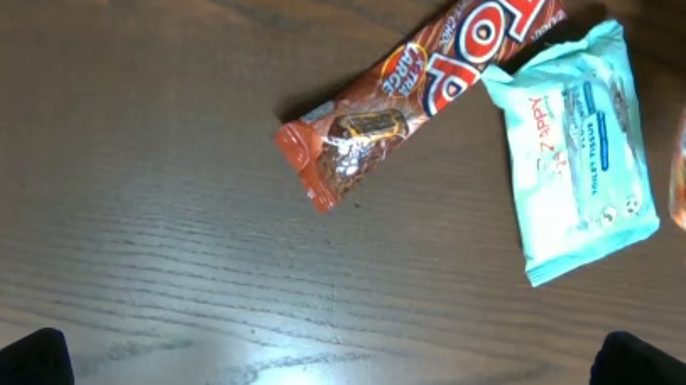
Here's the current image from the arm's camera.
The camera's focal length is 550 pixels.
What's the z-distance of the spot at (585, 223) from the camera?
About 0.300 m.

What's the z-distance of the spot at (141, 108) from the camera?
About 0.289 m.

What's the z-distance of the spot at (423, 139) from the camera?
About 0.311 m.

What's the z-distance of the spot at (421, 117) from the camera?
About 0.280 m.

What's the z-distance of the spot at (66, 242) from the camera?
About 0.297 m.

What's the z-distance of the spot at (313, 353) from the camera?
About 0.326 m.

If I'm looking through this camera, how far away is the spot at (543, 43)?
About 0.308 m.

